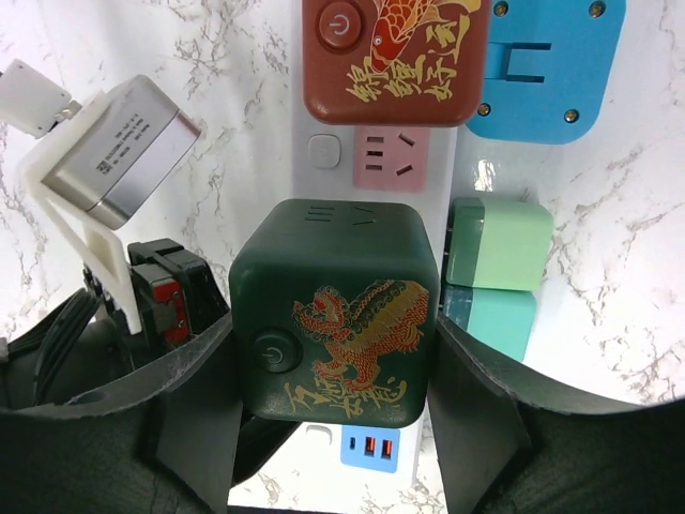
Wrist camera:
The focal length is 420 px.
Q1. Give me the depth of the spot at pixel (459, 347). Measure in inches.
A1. 4.0 inches

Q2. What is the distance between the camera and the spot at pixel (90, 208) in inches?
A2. 4.6 inches

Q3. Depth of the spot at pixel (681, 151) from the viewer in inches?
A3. 7.6 inches

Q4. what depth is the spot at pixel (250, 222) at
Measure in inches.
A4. 9.9 inches

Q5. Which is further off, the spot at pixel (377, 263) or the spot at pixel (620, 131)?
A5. the spot at pixel (620, 131)

